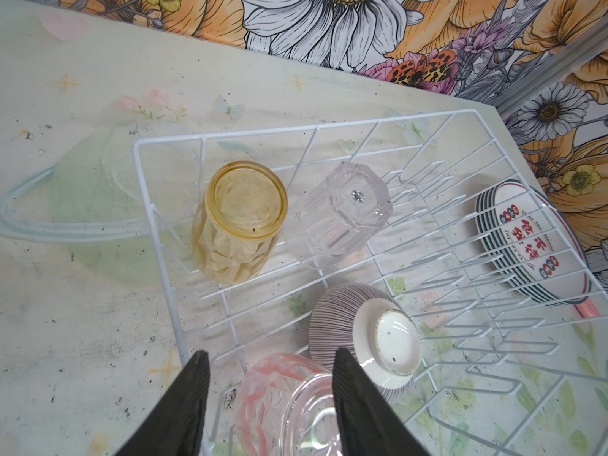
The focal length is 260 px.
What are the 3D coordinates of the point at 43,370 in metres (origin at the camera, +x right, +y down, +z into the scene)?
(-0.206, 0.106, 0.182)

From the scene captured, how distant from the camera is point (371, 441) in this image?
7.2 centimetres

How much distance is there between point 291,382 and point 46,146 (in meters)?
0.318

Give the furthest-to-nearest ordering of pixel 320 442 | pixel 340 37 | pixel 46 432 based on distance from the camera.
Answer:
1. pixel 340 37
2. pixel 46 432
3. pixel 320 442

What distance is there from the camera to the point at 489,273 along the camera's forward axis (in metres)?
0.436

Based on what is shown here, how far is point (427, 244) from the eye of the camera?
422mm

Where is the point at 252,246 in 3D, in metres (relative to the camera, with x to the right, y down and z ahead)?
(-0.039, 0.012, 0.185)

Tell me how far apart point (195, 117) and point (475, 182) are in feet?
1.721

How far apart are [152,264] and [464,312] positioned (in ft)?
1.358

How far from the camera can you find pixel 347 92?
1.585 ft

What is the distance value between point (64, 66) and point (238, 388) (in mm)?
397

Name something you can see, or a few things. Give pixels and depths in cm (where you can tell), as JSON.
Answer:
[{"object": "pink tumbler", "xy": [284, 403], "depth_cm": 15.4}, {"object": "yellow tumbler", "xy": [240, 220], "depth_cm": 17.9}, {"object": "clear tumbler", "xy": [344, 213]}, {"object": "foot-up bowl", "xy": [363, 335], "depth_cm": 23.5}]

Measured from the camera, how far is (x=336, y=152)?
1.354 ft

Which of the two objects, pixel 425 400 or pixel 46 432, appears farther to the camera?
pixel 425 400

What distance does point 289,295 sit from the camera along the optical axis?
0.294 metres

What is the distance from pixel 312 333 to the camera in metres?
0.257

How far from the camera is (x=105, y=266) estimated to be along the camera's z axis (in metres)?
0.223

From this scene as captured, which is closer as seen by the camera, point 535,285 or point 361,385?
point 361,385
